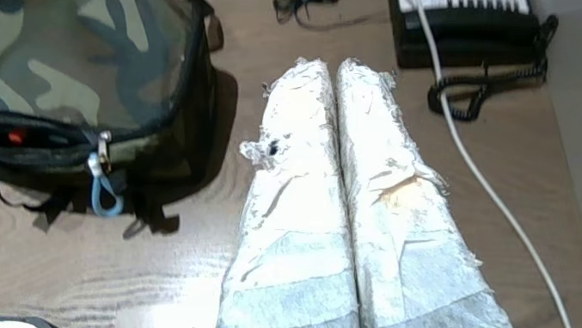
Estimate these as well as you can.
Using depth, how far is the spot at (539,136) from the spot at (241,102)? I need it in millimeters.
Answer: 430 millimeters
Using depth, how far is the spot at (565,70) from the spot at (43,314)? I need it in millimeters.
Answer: 757 millimeters
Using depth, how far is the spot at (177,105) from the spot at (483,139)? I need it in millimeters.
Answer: 430 millimeters
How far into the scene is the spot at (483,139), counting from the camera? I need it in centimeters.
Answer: 78.6 centimeters
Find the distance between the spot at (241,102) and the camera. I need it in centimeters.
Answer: 82.2 centimeters
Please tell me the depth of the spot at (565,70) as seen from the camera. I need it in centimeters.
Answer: 75.6 centimeters
